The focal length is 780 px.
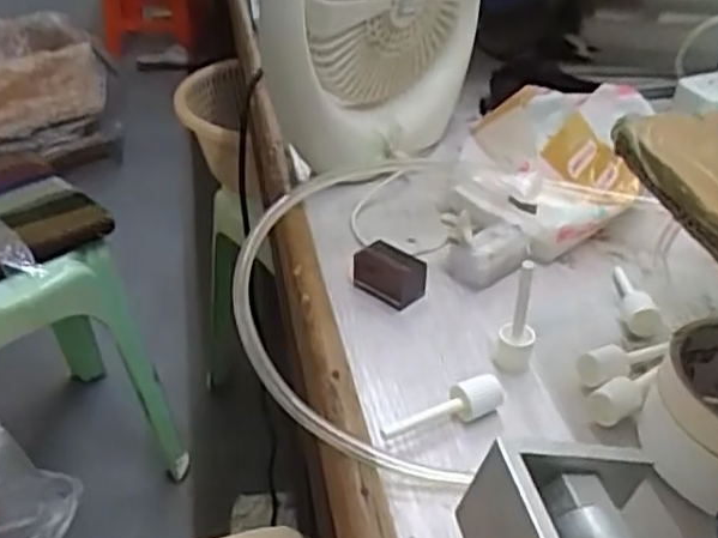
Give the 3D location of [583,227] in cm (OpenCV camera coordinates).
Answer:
(14.2, -2.7, 48.8)

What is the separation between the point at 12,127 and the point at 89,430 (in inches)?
35.47

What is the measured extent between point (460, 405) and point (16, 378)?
1257mm

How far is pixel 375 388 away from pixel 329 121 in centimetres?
25.7

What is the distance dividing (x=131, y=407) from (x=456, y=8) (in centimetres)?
109.4

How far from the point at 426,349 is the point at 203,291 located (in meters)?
0.965

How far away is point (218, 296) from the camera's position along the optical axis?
4.311 ft

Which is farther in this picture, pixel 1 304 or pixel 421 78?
pixel 1 304

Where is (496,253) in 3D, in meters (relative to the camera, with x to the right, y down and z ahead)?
(0.083, -0.009, 0.466)

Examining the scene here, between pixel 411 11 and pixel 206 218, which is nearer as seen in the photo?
pixel 411 11

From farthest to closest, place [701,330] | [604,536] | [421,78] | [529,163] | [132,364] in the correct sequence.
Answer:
1. [132,364]
2. [421,78]
3. [529,163]
4. [701,330]
5. [604,536]

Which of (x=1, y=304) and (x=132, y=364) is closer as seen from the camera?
(x=1, y=304)

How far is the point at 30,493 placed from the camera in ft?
2.454

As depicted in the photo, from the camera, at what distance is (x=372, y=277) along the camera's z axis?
1.547 ft

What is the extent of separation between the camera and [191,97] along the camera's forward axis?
1.082m

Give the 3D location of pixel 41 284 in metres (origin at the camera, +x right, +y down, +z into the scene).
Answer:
(-0.391, 0.019, 0.975)

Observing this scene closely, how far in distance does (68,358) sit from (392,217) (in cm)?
103.4

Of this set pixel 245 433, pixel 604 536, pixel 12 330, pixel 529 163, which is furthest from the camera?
pixel 245 433

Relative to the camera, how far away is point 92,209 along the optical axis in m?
1.046

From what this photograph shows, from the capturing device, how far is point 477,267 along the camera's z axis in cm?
46.6

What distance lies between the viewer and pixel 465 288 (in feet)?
1.564

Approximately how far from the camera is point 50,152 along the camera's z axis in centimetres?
204.1

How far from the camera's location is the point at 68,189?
3.559ft
